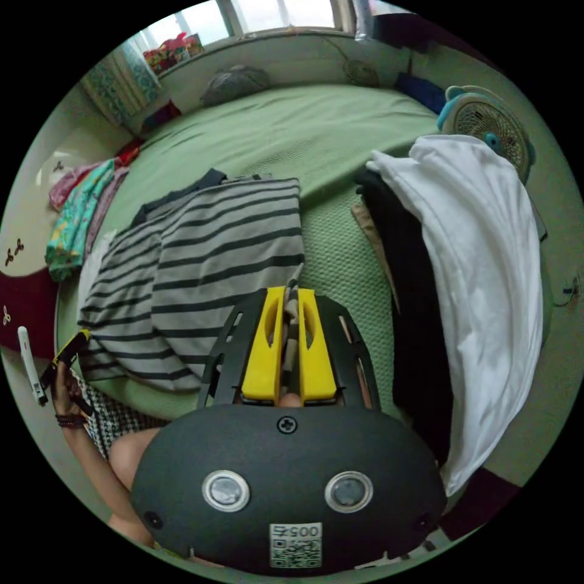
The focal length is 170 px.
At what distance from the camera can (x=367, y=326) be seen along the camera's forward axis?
0.203m

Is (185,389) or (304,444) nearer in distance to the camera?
(304,444)

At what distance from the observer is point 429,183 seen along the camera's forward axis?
0.092 m

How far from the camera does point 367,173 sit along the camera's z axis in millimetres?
160

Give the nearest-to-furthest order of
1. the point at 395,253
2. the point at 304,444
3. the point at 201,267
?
the point at 304,444 → the point at 395,253 → the point at 201,267

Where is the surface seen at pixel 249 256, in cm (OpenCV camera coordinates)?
(-6.0, -5.5, 22.4)

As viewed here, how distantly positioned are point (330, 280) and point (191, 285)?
0.676 ft

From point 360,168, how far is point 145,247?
444 millimetres

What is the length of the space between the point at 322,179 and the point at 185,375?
0.381m

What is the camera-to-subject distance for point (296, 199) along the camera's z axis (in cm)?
23.1

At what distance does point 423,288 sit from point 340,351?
10.3 cm

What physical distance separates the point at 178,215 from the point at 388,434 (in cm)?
40.9

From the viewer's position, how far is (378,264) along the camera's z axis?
0.706 feet

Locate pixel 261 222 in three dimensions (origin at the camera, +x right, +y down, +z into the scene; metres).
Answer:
(-0.045, -0.104, 0.226)

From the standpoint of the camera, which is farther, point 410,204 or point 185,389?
point 185,389

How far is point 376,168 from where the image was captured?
14.6 cm

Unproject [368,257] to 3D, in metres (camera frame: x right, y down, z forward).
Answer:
(0.105, -0.055, 0.219)

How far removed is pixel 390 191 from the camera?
5.33 inches

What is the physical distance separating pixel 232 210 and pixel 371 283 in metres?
0.238

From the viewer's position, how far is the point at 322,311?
95 mm

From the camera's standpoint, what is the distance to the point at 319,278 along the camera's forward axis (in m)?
0.224

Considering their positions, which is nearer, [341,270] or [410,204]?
[410,204]

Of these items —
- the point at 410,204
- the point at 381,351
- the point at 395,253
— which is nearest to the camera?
the point at 410,204
